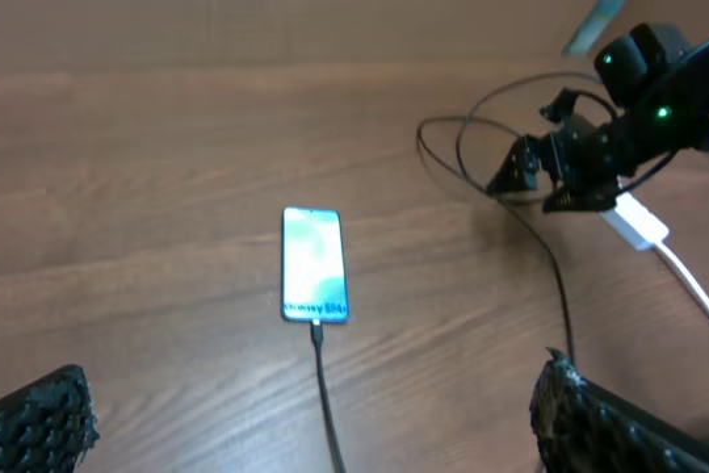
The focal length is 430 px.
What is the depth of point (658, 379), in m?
0.51
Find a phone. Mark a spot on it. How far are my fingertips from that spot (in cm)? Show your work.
Where the fingertips would meet: at (294, 388), depth ≈ 9.5 cm
Phone: at (314, 294), depth ≈ 48.9 cm
Ahead = object depth − fingertip depth = 48.9 − 9.5 = 39.4 cm
Right of the fingertips ≈ 1.9 cm
Down from the fingertips ≈ 3.2 cm
Distance = √(ahead² + right² + down²) = √(39.4² + 1.9² + 3.2²) = 39.6 cm
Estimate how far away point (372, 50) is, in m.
0.81
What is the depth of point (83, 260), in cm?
47.6
